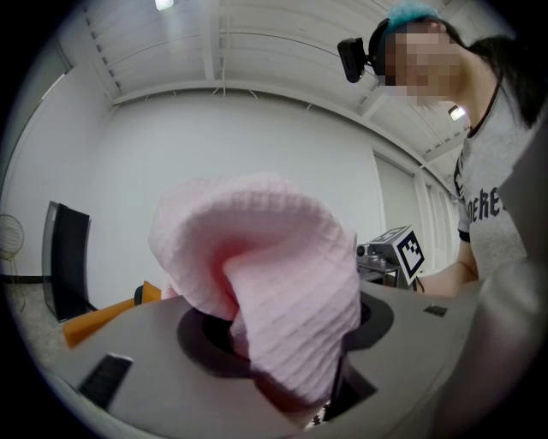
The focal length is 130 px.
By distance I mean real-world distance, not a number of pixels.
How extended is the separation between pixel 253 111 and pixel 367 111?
1442 millimetres

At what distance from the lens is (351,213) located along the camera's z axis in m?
1.201

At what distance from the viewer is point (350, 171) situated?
131.2cm

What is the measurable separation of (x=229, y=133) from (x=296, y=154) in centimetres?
71.3

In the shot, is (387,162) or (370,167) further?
(387,162)

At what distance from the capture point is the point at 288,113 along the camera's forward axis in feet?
4.329

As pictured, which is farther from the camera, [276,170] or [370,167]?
[370,167]

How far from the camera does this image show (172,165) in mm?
947

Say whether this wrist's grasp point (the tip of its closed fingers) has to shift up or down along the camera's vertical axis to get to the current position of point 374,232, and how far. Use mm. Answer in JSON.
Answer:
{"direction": "down", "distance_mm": 119}

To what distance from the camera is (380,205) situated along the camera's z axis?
1331 mm

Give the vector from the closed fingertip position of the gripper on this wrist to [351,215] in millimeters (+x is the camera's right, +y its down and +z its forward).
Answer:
(724, -68, 1084)

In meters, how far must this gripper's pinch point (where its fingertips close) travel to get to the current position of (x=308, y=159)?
1.319

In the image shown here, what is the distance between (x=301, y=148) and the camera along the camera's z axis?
123.4cm

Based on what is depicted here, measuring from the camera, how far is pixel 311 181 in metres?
1.174

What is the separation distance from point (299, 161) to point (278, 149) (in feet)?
0.763

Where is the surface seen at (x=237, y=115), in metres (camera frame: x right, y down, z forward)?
(-0.448, -1.127, 1.180)

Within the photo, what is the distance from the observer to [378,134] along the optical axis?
167.0 centimetres

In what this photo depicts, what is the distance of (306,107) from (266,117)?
62.1 cm

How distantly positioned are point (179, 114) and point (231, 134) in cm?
80.8

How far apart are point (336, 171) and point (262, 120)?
38.27 inches

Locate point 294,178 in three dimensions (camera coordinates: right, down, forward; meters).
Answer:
(0.145, -0.348, 1.142)

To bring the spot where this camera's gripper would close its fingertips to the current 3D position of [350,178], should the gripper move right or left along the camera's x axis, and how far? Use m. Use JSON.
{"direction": "right", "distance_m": 0.791}

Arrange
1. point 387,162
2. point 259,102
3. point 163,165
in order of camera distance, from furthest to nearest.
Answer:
point 387,162 > point 259,102 > point 163,165

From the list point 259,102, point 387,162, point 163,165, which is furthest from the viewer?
point 387,162

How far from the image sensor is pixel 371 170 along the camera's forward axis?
1414 millimetres

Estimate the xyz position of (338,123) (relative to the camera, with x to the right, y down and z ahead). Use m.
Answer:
(0.837, -1.294, 1.471)
